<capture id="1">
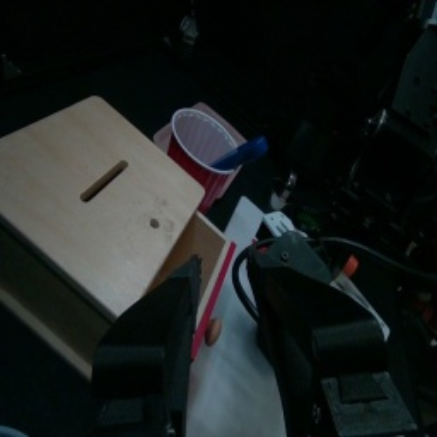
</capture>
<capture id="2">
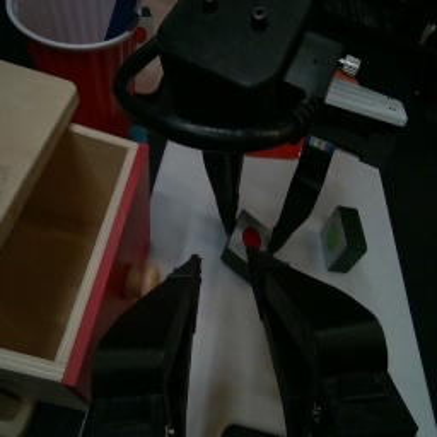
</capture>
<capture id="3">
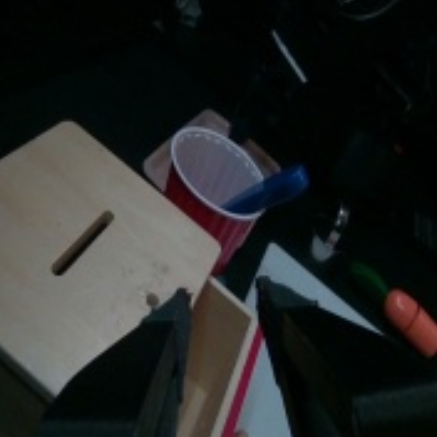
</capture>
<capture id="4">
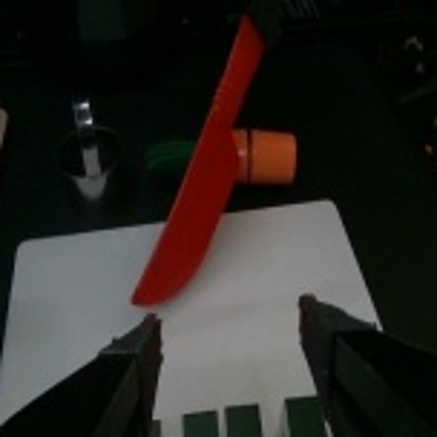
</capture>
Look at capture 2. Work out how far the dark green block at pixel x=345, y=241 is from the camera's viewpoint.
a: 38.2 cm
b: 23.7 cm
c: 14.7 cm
b
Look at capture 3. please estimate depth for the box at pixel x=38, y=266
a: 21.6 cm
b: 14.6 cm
a
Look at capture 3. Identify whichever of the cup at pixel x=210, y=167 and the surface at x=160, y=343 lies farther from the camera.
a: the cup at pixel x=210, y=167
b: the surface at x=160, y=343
a
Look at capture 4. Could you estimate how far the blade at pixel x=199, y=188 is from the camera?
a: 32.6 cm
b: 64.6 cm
a
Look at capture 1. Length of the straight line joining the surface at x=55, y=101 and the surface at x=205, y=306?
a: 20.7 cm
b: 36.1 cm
b
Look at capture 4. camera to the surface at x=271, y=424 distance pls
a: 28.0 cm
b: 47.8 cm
a
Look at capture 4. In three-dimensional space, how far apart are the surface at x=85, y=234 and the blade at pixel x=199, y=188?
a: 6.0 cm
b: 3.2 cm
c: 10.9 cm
c
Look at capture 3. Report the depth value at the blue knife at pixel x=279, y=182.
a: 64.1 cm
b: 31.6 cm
b
